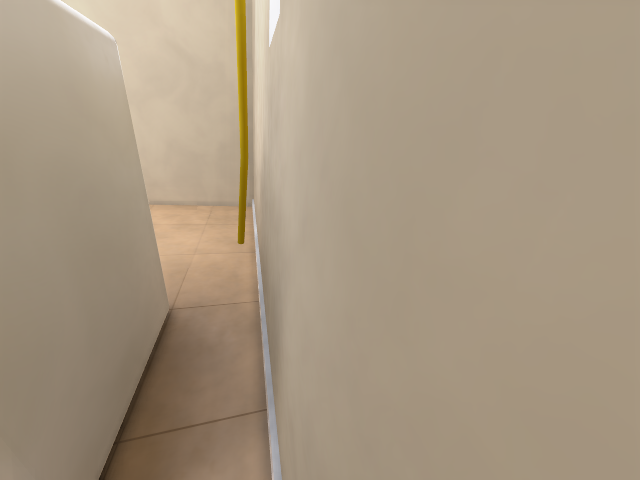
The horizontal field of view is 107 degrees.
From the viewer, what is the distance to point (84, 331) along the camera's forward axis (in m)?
0.44

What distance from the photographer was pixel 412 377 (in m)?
0.08

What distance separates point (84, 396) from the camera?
1.438 ft

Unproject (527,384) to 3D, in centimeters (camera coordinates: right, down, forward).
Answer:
(4.1, 2.9, 4.7)

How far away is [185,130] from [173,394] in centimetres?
182.4

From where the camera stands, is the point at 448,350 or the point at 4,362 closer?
the point at 448,350

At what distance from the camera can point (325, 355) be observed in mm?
175

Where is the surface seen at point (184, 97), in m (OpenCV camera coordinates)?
(-0.987, -1.038, 1.722)

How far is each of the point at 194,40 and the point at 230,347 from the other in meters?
1.98

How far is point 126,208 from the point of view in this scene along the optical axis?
0.60 meters

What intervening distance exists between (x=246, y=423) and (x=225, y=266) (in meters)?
0.79

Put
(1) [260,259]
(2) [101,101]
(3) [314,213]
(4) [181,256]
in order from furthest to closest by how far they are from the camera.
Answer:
(4) [181,256] > (1) [260,259] > (2) [101,101] > (3) [314,213]

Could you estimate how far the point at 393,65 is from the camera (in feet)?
0.29

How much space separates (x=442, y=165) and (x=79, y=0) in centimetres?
241.8

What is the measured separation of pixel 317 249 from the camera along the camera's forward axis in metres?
0.19

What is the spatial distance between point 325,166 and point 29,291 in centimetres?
46.3

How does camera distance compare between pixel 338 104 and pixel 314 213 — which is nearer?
pixel 338 104

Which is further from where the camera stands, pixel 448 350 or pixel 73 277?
pixel 73 277

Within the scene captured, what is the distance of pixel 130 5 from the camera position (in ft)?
4.79

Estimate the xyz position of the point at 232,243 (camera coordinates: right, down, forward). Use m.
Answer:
(-0.551, 0.022, 1.490)

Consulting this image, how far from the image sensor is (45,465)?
0.35 m

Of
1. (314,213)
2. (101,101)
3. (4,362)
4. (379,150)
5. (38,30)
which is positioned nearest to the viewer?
(379,150)

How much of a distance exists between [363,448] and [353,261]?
9.3 centimetres
